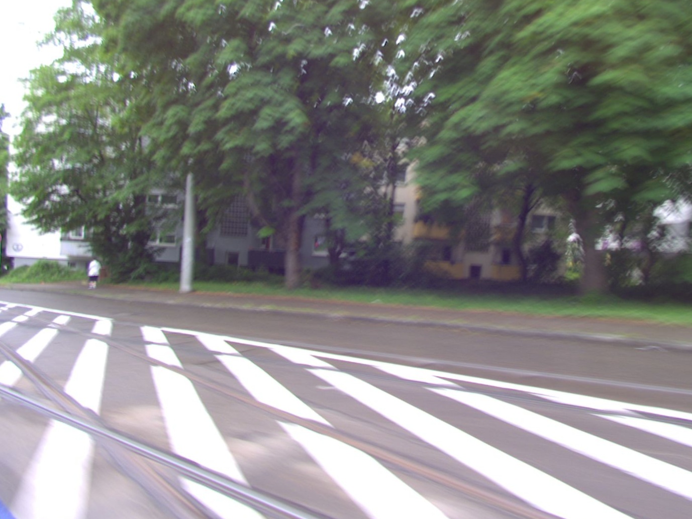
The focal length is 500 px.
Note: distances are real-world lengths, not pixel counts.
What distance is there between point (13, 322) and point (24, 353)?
541 cm

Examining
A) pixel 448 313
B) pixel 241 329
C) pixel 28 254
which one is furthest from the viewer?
pixel 28 254

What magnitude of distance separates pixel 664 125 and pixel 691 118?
64 cm

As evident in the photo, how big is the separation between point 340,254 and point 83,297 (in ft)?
43.7

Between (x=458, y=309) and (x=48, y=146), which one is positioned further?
(x=48, y=146)

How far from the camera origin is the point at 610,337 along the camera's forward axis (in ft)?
31.9

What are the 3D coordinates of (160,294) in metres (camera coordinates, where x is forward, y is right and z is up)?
(24.21, -8.67, -1.56)

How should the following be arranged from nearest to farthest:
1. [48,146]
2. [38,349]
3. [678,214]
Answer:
[38,349] → [48,146] → [678,214]

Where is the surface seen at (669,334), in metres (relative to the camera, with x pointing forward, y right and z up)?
(9.90, 6.64, -1.49)

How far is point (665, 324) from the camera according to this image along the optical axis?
1104 centimetres

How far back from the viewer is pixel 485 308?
575 inches

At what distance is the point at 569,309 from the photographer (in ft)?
45.9

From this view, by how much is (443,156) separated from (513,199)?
67.9 ft

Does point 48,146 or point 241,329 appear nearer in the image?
point 241,329

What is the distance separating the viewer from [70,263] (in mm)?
37636

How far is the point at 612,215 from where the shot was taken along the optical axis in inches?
644

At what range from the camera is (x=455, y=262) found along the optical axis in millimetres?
37766

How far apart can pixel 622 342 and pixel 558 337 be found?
123cm

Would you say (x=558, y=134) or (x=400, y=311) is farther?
(x=400, y=311)

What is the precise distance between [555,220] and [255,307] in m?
21.6

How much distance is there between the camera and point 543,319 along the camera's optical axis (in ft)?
40.8

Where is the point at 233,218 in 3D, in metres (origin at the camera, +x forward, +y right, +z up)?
(37.09, -8.09, 2.89)

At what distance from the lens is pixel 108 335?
418 inches
